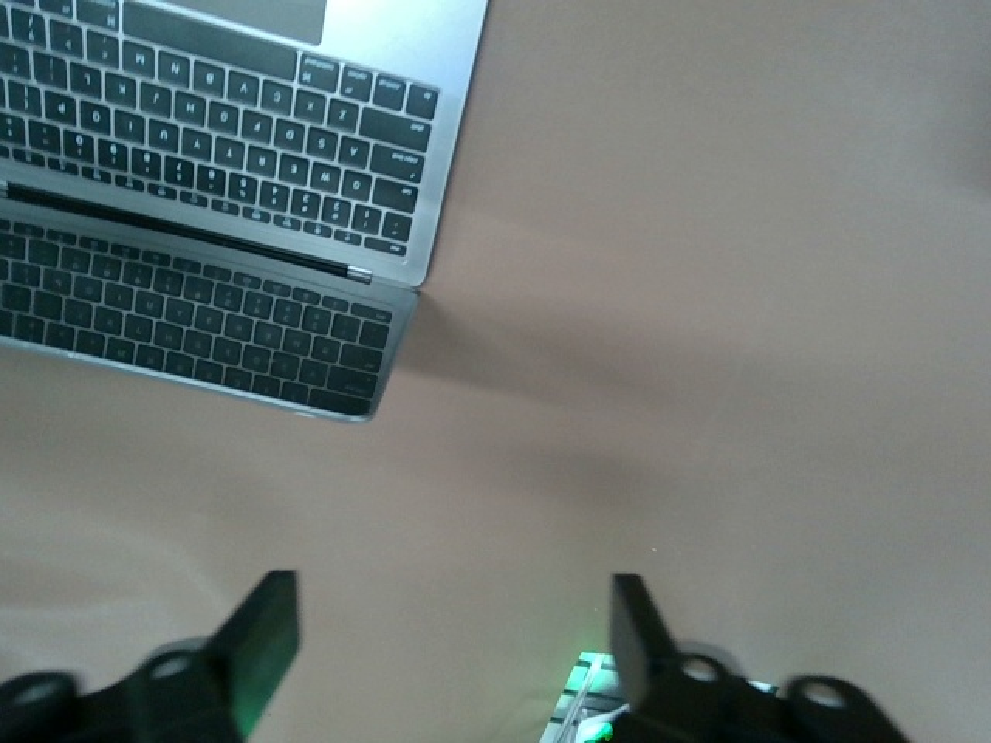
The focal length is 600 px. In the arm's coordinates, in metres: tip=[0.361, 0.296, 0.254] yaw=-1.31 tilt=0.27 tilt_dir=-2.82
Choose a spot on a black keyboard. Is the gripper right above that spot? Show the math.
Black keyboard: pixel (183, 109)
Going straight down, the gripper lands at: (471, 318)
Offset right in the image ~ -0.162 m
Offset up in the image ~ 0.133 m
Image right, in the arm's axes = (cos(yaw), sin(yaw)) = (cos(-1.31), sin(-1.31)) = (0.258, -0.966)
Image up, in the arm's axes = (-sin(yaw), cos(yaw)) = (0.966, 0.258)
Move = offset right * image right + offset up * image up = -0.162 * (0.258, -0.966) + 0.133 * (0.966, 0.258) = (0.087, 0.191) m
New position = tip + move = (0.361, 0.296) + (0.087, 0.191) = (0.448, 0.487) m
Length of the move = sqrt(0.087**2 + 0.191**2) = 0.210 m
Lined up (within 0.02 m)? 0.210 >= 0.02, so no
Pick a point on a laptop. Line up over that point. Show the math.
Laptop: pixel (225, 169)
Going straight down, the gripper lands at: (471, 318)
Offset right in the image ~ -0.144 m
Offset up in the image ~ 0.100 m
Image right, in the arm's axes = (cos(yaw), sin(yaw)) = (cos(-1.31), sin(-1.31)) = (0.258, -0.966)
Image up, in the arm's axes = (-sin(yaw), cos(yaw)) = (0.966, 0.258)
Move = offset right * image right + offset up * image up = -0.144 * (0.258, -0.966) + 0.100 * (0.966, 0.258) = (0.059, 0.165) m
New position = tip + move = (0.361, 0.296) + (0.059, 0.165) = (0.420, 0.461) m
Length of the move = sqrt(0.059**2 + 0.165**2) = 0.175 m
Already lined up (within 0.02 m)? 0.175 >= 0.02, so no
